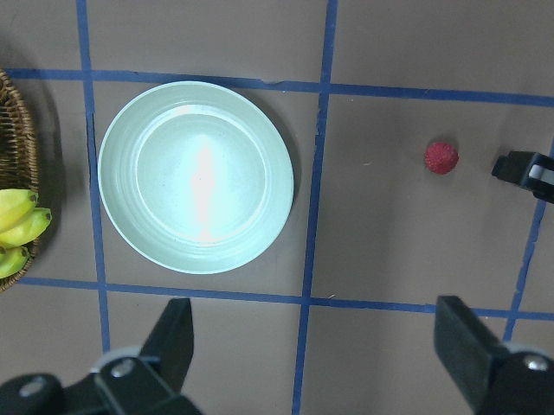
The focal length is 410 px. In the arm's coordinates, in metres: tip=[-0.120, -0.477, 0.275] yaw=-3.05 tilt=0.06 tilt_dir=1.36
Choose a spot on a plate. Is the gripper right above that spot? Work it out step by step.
Plate: at (195, 169)
Spot straight below the gripper: (305, 174)
Gap right in the picture ≈ -0.114 m
Gap up in the picture ≈ 0.008 m
Picture right, in the arm's axes = (cos(yaw), sin(yaw)) = (cos(-3.05), sin(-3.05)) = (-0.996, -0.091)
Picture up, in the arm's axes = (-sin(yaw), cos(yaw)) = (0.091, -0.996)
Move = gap right × picture right + gap up × picture up = -0.114 × (-0.996, -0.091) + 0.008 × (0.091, -0.996) = (0.114, 0.002) m
New position = tip + move = (-0.120, -0.477) + (0.114, 0.002) = (-0.006, -0.475) m
Distance to move = √(0.114² + 0.002²) = 0.114 m
Lined up (within 0.02 m)? 0.114 ≥ 0.02, so no
